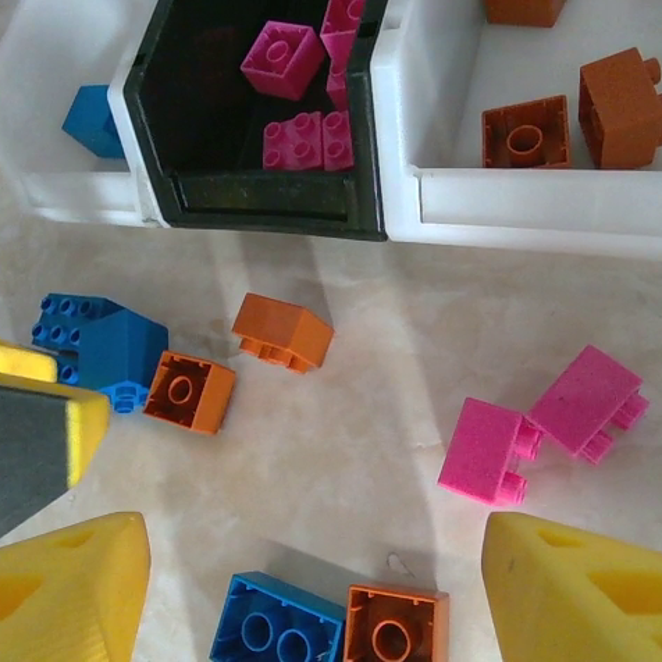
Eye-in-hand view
[INFO] camera depth of the magenta brick near [283, 60] (inches): 11
[INFO] far object the orange lego near [283, 334] vs the pink lego near [595, 394]: orange lego
[INFO] spatial distance the pink lego near [595, 394] to the orange lego near [283, 334] (inches): 5
[INFO] measured depth of the blue lego near [274, 620] (inches): 8
[INFO] the blue lego near [274, 620] ↔ the magenta brick near [283, 60] distance (inches): 10
[INFO] the orange lego near [283, 334] width (inches): 1
